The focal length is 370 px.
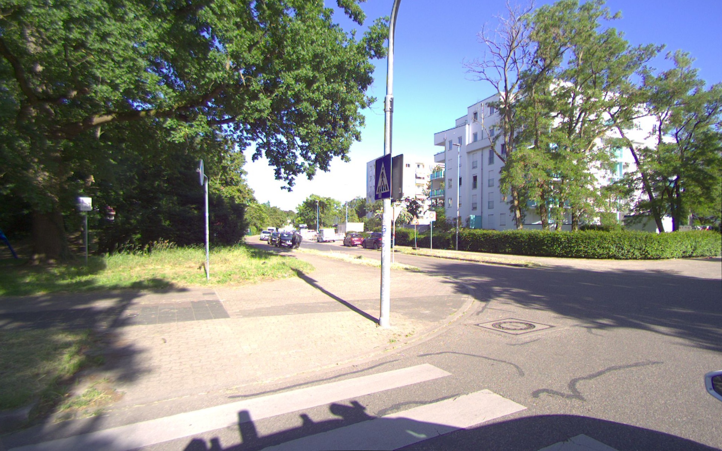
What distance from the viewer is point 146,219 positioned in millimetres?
23915

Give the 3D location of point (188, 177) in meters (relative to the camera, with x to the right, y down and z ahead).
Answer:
(-14.98, -4.19, 31.71)

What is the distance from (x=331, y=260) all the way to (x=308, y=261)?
5.35 ft

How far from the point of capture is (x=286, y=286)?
32.3 feet

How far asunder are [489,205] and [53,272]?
45022 millimetres

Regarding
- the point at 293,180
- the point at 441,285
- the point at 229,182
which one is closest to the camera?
the point at 441,285

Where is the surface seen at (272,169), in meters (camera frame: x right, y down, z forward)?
(-5.35, -3.32, 21.72)

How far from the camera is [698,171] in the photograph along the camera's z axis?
28.4 metres

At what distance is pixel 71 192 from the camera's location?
13.7m

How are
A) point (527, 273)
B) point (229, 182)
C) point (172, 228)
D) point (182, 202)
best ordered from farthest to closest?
point (229, 182) → point (182, 202) → point (172, 228) → point (527, 273)

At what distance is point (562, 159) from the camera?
1024 inches

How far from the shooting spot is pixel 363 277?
1204 cm

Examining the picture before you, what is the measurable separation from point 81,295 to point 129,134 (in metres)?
10.9

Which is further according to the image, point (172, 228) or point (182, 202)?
point (182, 202)

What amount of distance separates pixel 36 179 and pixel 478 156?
46602 millimetres

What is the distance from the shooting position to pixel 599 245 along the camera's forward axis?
21351 millimetres

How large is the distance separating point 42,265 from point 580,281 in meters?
18.2

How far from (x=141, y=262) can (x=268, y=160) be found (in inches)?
430

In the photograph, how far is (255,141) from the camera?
21676 mm

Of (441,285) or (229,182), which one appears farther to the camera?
(229,182)

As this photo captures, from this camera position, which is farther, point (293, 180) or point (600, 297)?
point (293, 180)

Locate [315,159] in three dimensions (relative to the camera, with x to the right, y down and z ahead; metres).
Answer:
(-2.38, -3.29, 18.36)

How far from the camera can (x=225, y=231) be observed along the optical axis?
27.9 m
